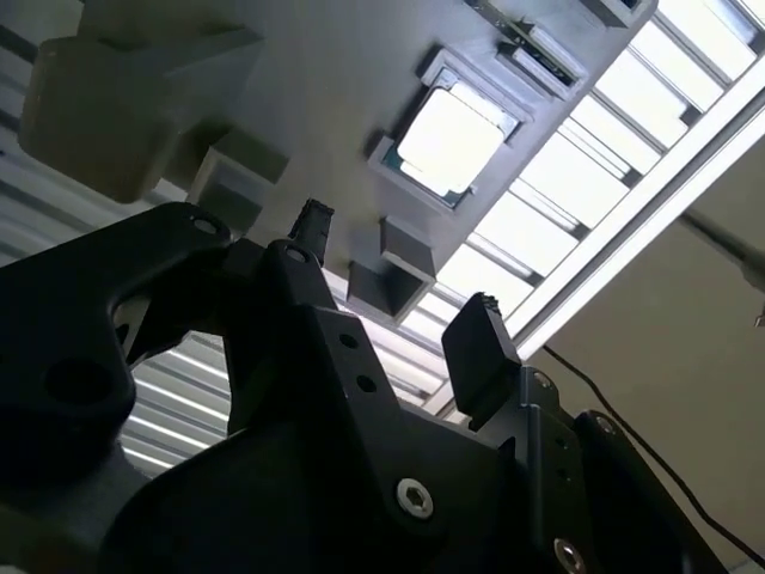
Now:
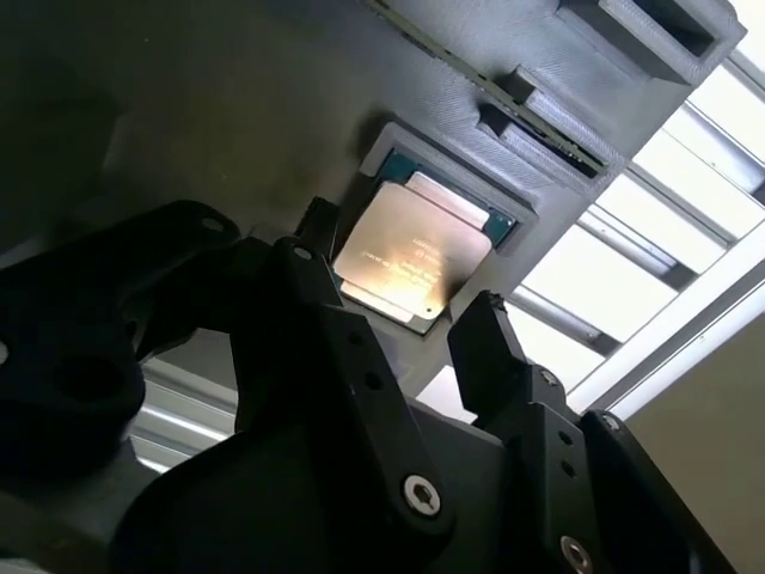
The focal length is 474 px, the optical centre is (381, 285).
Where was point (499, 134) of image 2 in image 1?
[511, 55]
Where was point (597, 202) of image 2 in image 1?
[572, 115]
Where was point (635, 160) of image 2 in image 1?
[598, 86]
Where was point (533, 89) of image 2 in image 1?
[534, 25]
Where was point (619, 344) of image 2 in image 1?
[589, 232]
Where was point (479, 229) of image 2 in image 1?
[496, 125]
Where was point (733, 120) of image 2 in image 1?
[662, 61]
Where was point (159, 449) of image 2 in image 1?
hidden
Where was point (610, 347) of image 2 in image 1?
[583, 234]
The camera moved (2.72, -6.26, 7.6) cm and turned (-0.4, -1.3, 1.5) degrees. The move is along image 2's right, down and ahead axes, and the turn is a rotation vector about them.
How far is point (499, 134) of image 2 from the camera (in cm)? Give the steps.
Same point in image 1: (511, 55)
Lens distortion: small
Without the rotation = (511, 55) rotated by (0.4, 1.3, -1.5) degrees = (517, 46)
Disparity in y = 46 - 134 = -88 px
Pixels from centre = 46 - 285 = -239 px
Depth = (focal length * move down - pixels from centre * move ahead) / disparity = (474 * (-6.26) - (-239) * 7.6) / (-88) = (-2967.24 - (-1816.4)) / (-88) = -1150.84 / (-88) = 13.1 cm
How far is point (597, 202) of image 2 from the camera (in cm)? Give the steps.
Same point in image 1: (572, 115)
Lens distortion: small
Without the rotation = (572, 115) rotated by (0.4, 1.3, -1.5) degrees = (580, 104)
Disparity in y = 104 - 202 = -98 px
Pixels from centre = 104 - 285 = -181 px
Depth = (focal length * move down - pixels from centre * move ahead) / disparity = (474 * (-6.26) - (-181) * 7.6) / (-98) = (-2967.24 - (-1375.6)) / (-98) = -1591.64 / (-98) = 16.2 cm
